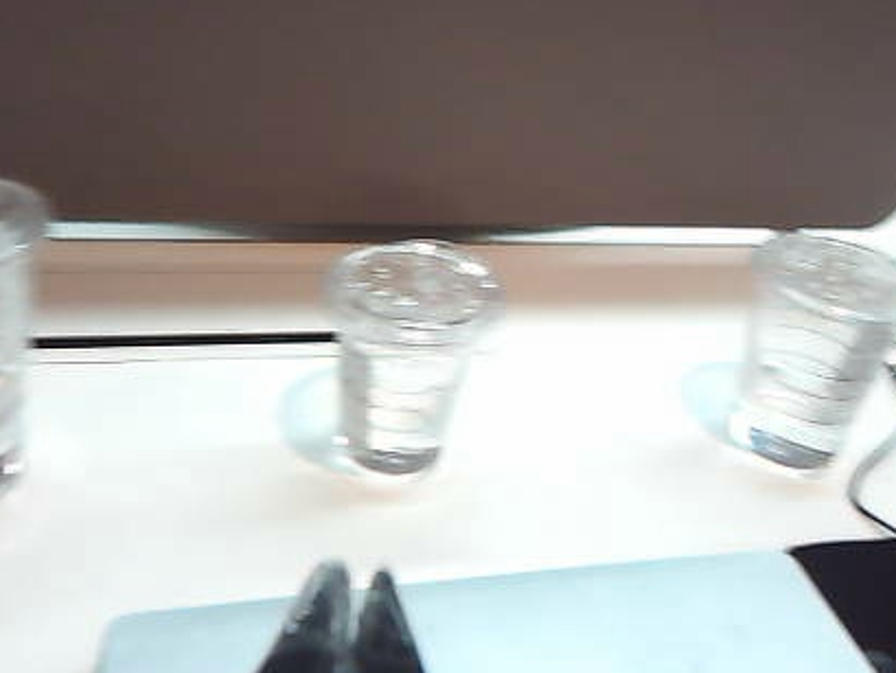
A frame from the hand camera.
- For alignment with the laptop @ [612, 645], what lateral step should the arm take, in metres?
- 0.076 metres to the right
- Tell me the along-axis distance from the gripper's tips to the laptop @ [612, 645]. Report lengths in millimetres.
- 226 millimetres
